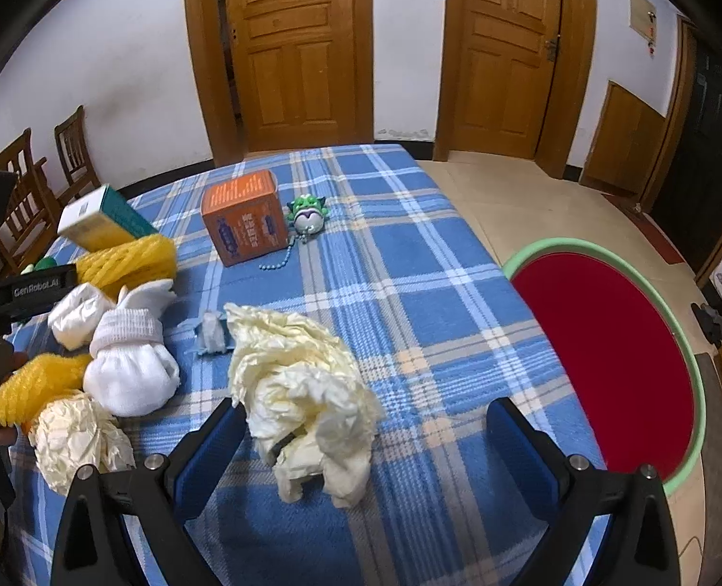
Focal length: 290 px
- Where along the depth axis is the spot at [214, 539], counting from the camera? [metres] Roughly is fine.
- roughly 0.08 m
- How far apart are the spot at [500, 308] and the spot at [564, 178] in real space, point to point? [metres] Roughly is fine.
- roughly 2.21 m
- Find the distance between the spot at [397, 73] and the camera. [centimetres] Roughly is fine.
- roughly 122 cm
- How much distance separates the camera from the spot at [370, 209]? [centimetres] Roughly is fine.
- roughly 22 cm
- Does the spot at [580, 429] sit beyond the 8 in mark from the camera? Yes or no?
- no
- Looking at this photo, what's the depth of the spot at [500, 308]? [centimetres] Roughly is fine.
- roughly 15 cm
